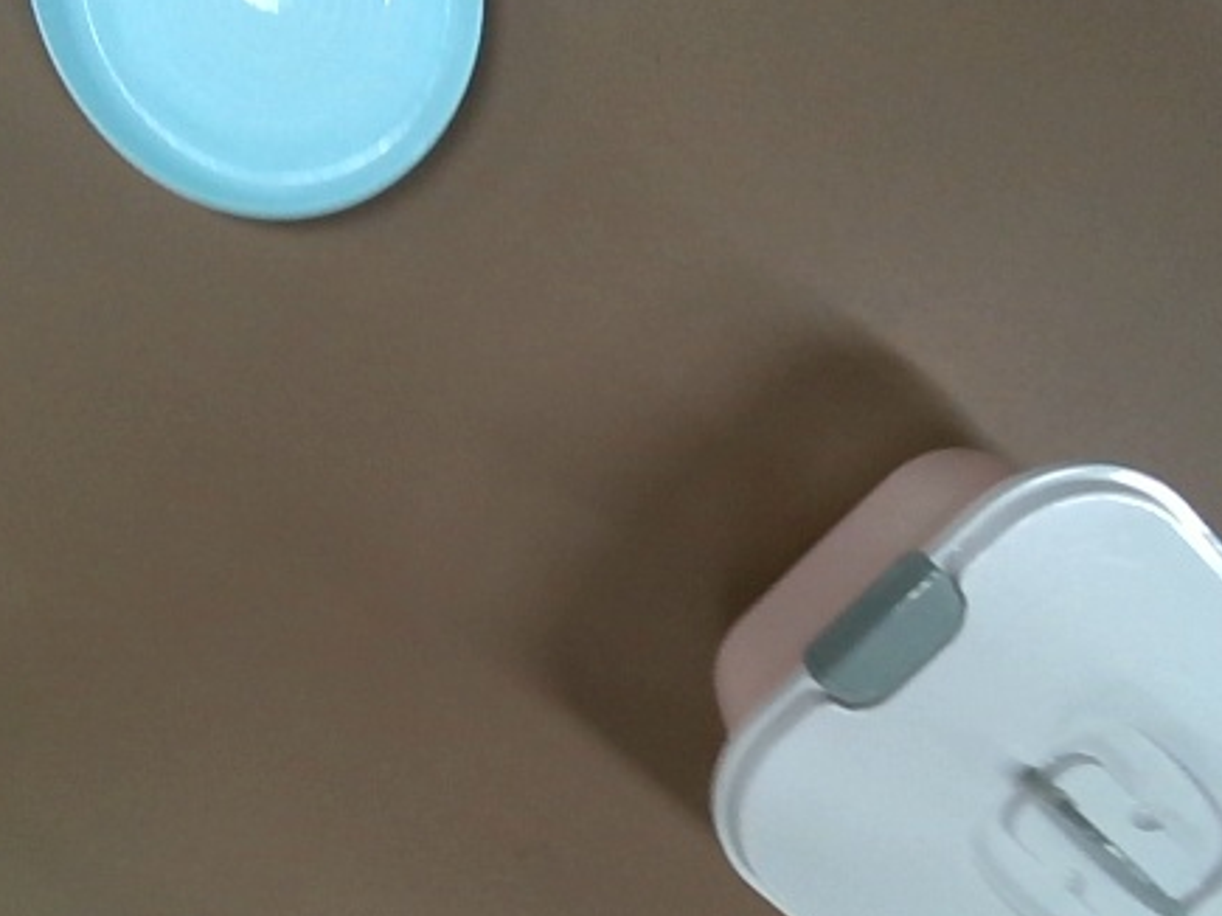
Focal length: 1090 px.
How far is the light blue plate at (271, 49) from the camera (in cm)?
45.2
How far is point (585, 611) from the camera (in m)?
0.58
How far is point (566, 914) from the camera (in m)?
0.65
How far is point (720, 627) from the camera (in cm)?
59.2
